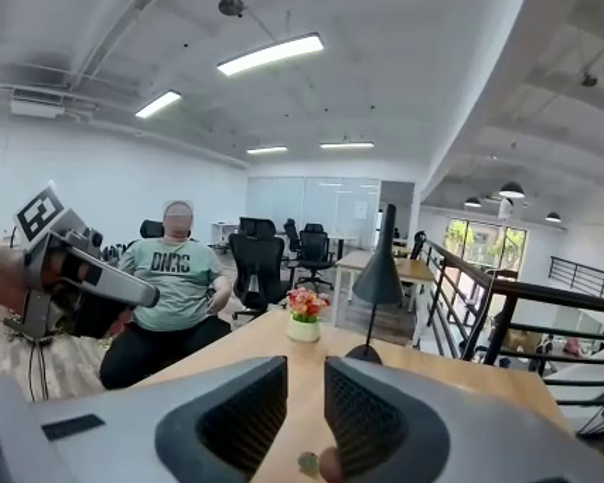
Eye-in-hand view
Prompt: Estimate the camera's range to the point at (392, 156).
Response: Approx. 495.4 centimeters

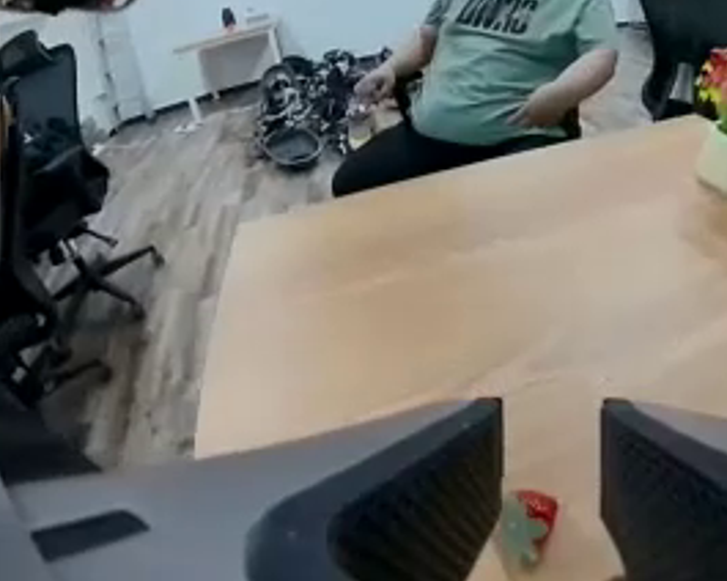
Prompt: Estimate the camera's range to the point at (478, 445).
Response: Approx. 9.8 centimeters

